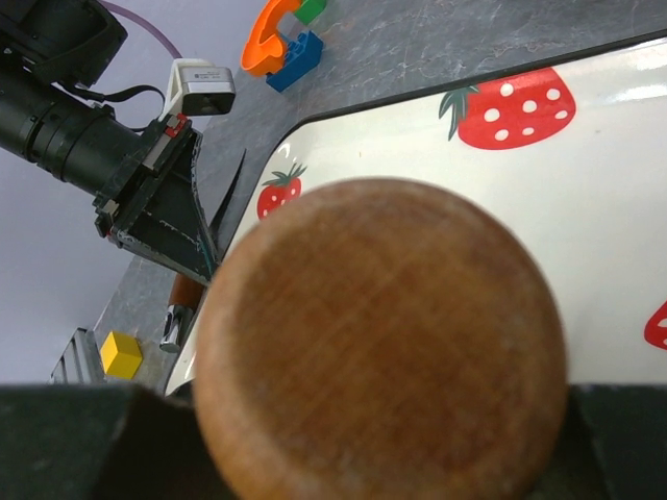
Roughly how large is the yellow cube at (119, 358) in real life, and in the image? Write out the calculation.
True size: about 4.2 cm
Edge pixels: (111, 375), (130, 337)
Size in the image = sqrt((130 - 111)^2 + (375 - 337)^2) = 42 px
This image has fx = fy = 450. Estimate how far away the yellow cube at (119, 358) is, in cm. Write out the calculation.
Distance = focal length * true size / size in the image = 450 * 4.2 / 42 = 45.0 cm
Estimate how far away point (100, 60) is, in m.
0.328
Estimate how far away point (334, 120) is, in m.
0.340
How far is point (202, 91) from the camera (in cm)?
34.6
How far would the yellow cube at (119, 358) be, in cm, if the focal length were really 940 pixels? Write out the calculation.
Distance = focal length * true size / size in the image = 940 * 4.2 / 42 = 94.0 cm
